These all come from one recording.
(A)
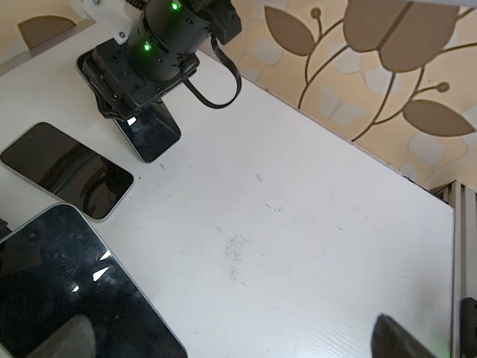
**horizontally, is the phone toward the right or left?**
left

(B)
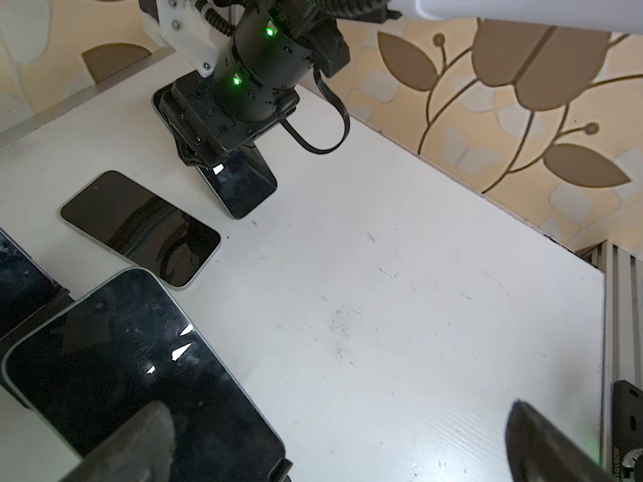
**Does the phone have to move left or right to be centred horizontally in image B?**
right

